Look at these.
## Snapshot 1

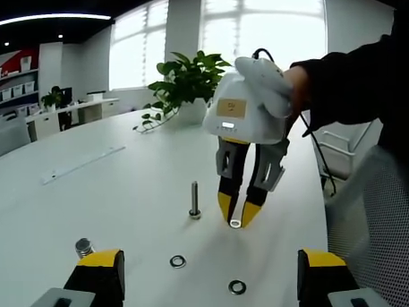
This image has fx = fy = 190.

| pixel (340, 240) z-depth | 9 in. |
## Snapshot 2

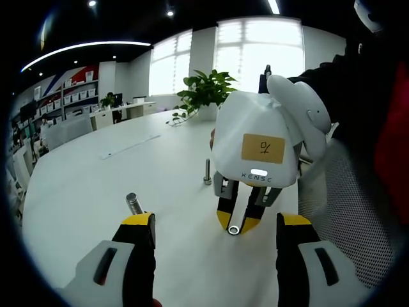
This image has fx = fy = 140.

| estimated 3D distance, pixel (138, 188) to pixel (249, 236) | 10 in. |
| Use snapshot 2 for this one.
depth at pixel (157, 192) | 11 in. |
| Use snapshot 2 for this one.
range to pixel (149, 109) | 115 in. |
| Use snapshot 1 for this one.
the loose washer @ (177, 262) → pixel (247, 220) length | 4 in. |
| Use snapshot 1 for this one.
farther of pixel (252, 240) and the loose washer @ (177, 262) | Pixel (252, 240). |
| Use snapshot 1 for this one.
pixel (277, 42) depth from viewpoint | 78 in. |
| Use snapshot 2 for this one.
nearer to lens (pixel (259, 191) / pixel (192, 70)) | Pixel (259, 191). |
